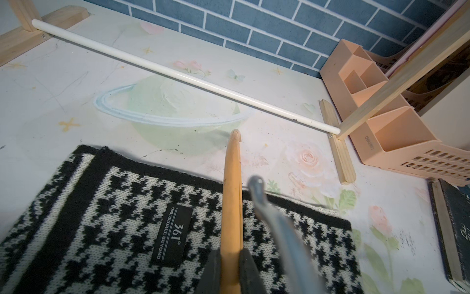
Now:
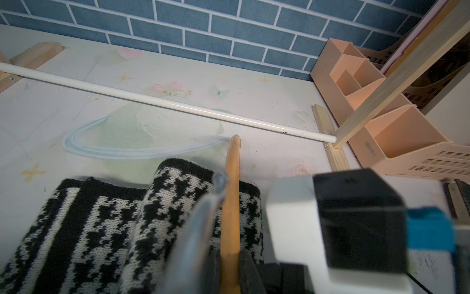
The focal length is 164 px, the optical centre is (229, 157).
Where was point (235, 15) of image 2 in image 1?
[257, 4]
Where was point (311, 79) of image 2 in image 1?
[320, 77]
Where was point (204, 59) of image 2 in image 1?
[221, 44]
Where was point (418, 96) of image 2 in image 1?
[416, 101]
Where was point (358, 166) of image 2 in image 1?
[356, 157]
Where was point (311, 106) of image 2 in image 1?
[319, 101]
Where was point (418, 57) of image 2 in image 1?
[422, 61]
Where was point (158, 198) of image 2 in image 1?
moved
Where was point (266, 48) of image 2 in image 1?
[281, 40]
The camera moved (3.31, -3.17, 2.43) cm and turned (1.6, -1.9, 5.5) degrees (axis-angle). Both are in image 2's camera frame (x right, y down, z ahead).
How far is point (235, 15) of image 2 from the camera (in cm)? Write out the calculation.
Match in image 1: (257, 4)
Lens distortion: small, but non-square pixels can throw off triangulation
Estimated depth ≈ 38.8 cm
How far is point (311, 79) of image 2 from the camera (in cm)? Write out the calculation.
Match in image 1: (320, 77)
Lens distortion: small, but non-square pixels can throw off triangulation
Estimated depth ≈ 50.6 cm
